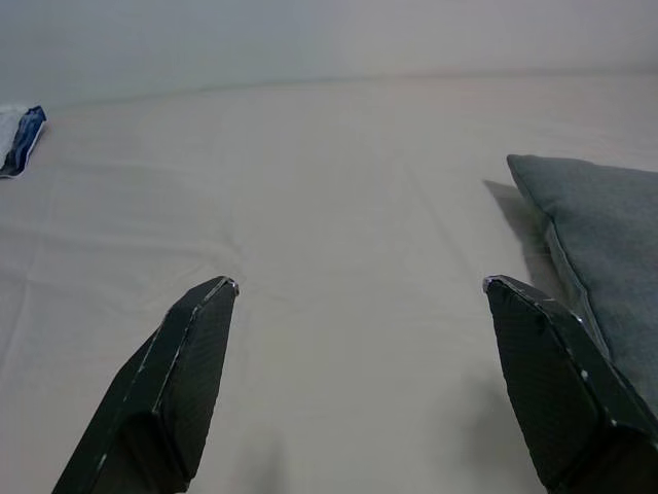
Can you tell me which is farther away, the surface at (26, 345) or the surface at (555, 346)?
Answer: the surface at (26, 345)
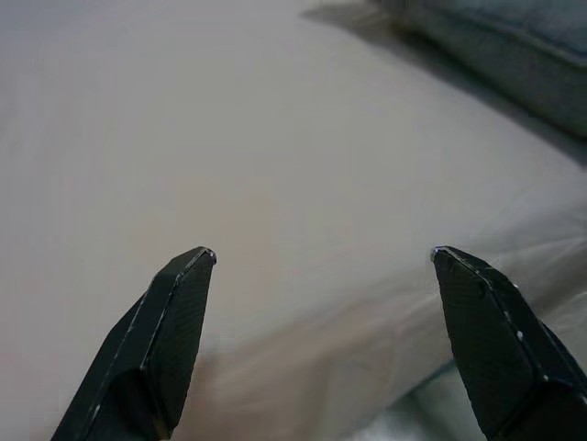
Can you tell me which is farther away, the surface at (535, 386) or the surface at (273, 220)?
Answer: the surface at (273, 220)
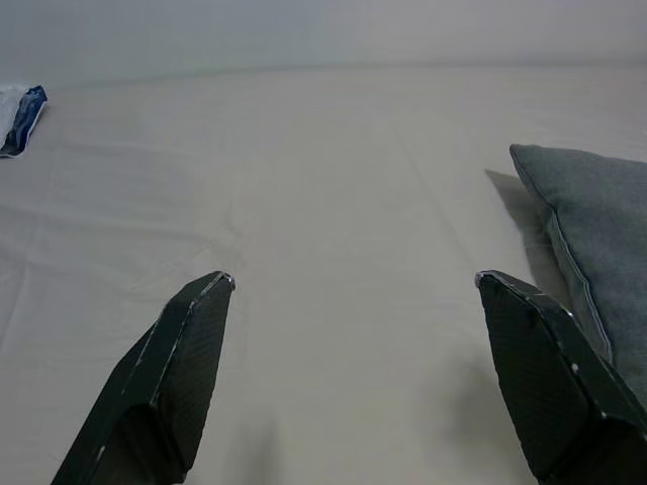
Can you tell me which is farther away, the surface at (268, 185) or the surface at (581, 211)?
Answer: the surface at (268, 185)
